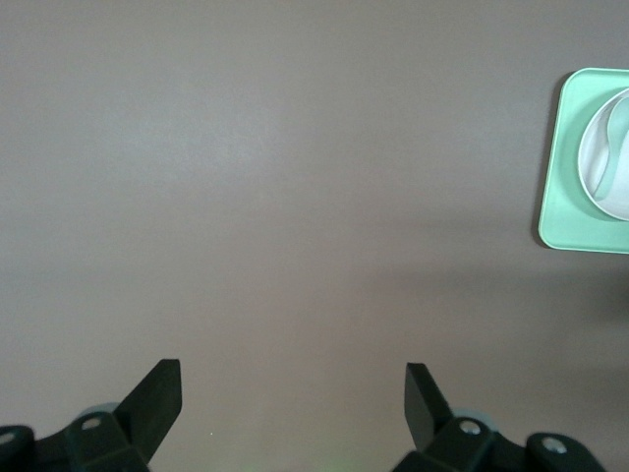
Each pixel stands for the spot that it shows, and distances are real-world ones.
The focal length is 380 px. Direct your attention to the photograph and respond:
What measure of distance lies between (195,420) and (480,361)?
0.499 meters

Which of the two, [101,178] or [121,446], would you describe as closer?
[121,446]

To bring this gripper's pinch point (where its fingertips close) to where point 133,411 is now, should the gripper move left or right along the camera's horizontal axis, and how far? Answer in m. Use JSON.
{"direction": "left", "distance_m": 0.046}

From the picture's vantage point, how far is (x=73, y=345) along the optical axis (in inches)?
25.44

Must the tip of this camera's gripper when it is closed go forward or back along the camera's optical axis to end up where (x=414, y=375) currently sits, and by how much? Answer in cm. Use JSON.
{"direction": "back", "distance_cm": 2.5}

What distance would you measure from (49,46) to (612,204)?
2.905 ft

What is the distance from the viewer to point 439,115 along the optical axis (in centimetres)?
57.0

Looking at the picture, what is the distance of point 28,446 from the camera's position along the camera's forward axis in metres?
0.101

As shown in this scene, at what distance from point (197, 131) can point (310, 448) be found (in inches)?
22.31

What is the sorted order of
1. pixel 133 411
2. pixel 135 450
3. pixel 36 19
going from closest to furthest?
pixel 135 450
pixel 133 411
pixel 36 19

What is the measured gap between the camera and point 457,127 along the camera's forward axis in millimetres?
572

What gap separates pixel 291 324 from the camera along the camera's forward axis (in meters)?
0.629

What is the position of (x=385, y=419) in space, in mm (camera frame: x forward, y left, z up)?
(652, -117, -308)

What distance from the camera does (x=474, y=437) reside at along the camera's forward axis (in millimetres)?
102

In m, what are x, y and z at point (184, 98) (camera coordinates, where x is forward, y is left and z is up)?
(0.575, 0.202, 0.215)

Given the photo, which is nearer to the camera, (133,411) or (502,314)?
(133,411)

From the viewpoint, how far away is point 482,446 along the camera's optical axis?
98 millimetres

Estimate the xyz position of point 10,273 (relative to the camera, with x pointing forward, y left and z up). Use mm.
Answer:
(628, 511, -56)

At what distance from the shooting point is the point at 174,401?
14.6 cm

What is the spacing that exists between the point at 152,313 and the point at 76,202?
0.709 feet

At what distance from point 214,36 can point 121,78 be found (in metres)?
0.156

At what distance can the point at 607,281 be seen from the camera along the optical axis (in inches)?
23.76

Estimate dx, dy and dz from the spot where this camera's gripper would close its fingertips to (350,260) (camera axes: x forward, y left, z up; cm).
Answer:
(44.5, -6.3, 3.1)

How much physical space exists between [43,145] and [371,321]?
1.934 ft

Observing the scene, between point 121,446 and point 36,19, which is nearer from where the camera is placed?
point 121,446

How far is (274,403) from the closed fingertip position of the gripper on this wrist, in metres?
0.539

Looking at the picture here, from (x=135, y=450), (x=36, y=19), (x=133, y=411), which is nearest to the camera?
(x=135, y=450)
